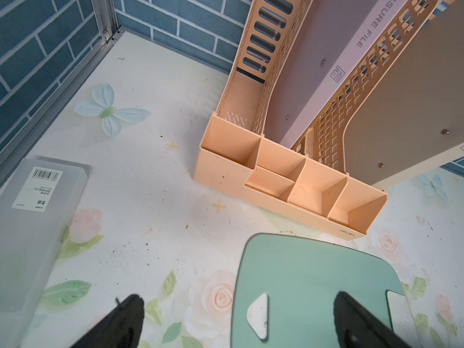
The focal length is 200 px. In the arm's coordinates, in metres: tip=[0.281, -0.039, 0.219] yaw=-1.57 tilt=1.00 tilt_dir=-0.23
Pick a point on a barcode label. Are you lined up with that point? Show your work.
Barcode label: at (37, 191)
Spot straight below the gripper: (186, 297)
Gap right in the image ≈ -0.203 m
Gap up in the image ≈ 0.112 m
Image right, in the arm's axes = (cos(yaw), sin(yaw)) = (cos(-1.57), sin(-1.57)) = (0.001, -1.000)
Image up, in the arm's axes = (-sin(yaw), cos(yaw)) = (1.000, 0.001)
Move = gap right × image right + gap up × image up = -0.203 × (0.001, -1.000) + 0.112 × (1.000, 0.001) = (0.112, 0.203) m
New position = tip + move = (0.281, -0.039) + (0.112, 0.203) = (0.393, 0.164) m
Distance to move = √(0.112² + 0.203²) = 0.232 m
Lined up (within 0.02 m)? 0.232 ≥ 0.02, so no
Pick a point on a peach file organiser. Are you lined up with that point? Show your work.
Peach file organiser: at (292, 178)
Spot straight below the gripper: (186, 297)
Gap right in the image ≈ 0.148 m
Gap up in the image ≈ 0.165 m
Image right, in the arm's axes = (cos(yaw), sin(yaw)) = (cos(-1.57), sin(-1.57)) = (0.001, -1.000)
Image up, in the arm's axes = (-sin(yaw), cos(yaw)) = (1.000, 0.001)
Move = gap right × image right + gap up × image up = 0.148 × (0.001, -1.000) + 0.165 × (1.000, 0.001) = (0.165, -0.148) m
New position = tip + move = (0.281, -0.039) + (0.165, -0.148) = (0.446, -0.187) m
Distance to move = √(0.165² + (-0.148)²) = 0.222 m
Lined up (within 0.02 m)? 0.222 ≥ 0.02, so no
